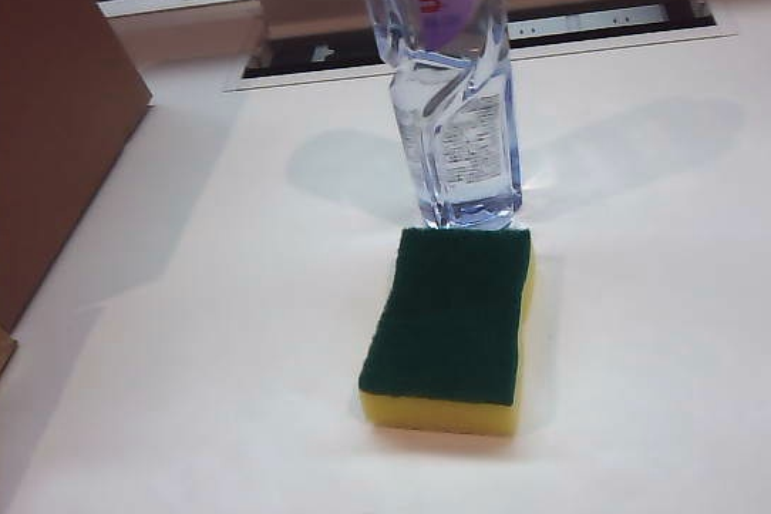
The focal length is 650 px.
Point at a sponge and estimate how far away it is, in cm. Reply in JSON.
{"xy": [440, 368], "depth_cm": 28.5}
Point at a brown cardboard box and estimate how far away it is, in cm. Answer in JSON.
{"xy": [67, 94], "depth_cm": 42.1}
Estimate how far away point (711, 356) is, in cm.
30.0
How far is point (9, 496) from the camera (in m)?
0.30
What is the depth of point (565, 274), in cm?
34.4
